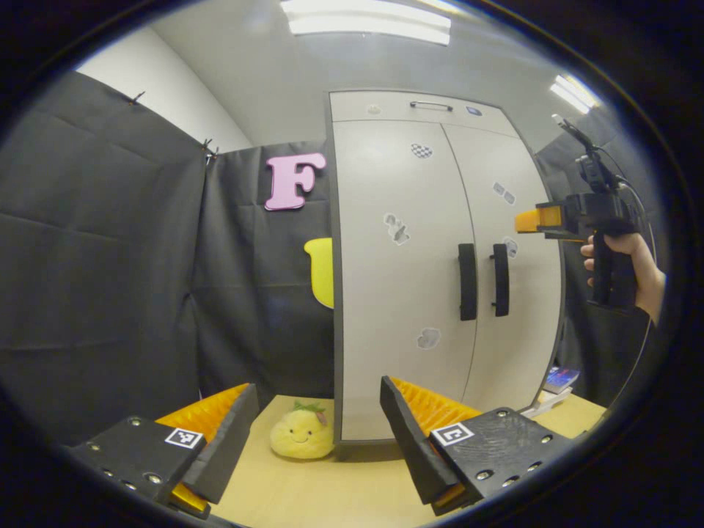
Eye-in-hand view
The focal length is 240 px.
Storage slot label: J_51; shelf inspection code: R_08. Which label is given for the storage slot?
J_51

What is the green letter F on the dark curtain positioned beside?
The letter F is pink rather than green, and it hangs beside the pale cabinet.

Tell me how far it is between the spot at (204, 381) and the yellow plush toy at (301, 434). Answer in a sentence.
The estimated distance from the yellow plush toy at (301, 434) to the spot at (204, 381) is 67.3 cm.

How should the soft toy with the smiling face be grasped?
Gently, around its rounded body.

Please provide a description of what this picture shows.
A fisheye view shows two gripper jaws with orange inner pads in front of a pale two-door cabinet on a wooden surface, with a smiling plush toy, dark curtains, and a hand holding another device at the right.

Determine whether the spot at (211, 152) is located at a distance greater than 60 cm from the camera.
yes

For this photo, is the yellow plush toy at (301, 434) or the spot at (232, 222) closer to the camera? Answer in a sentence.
Weighing the yellow plush toy at (301, 434) against the spot at (232, 222) for camera distance, the nearer is the yellow plush toy at (301, 434).

